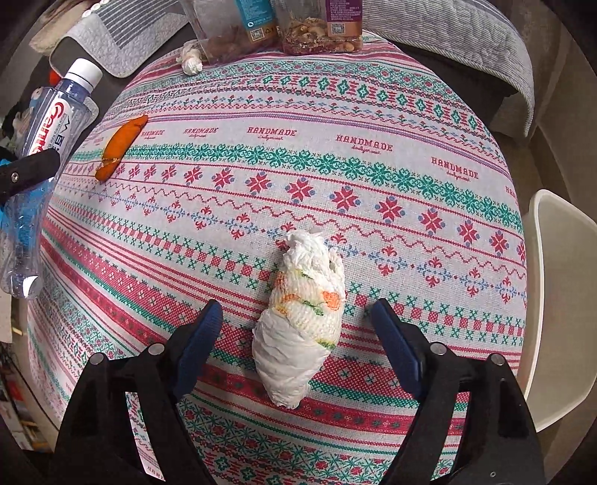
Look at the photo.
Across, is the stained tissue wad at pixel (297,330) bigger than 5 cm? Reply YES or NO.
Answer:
NO.
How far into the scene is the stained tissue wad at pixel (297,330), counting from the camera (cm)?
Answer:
Around 9.1 cm.
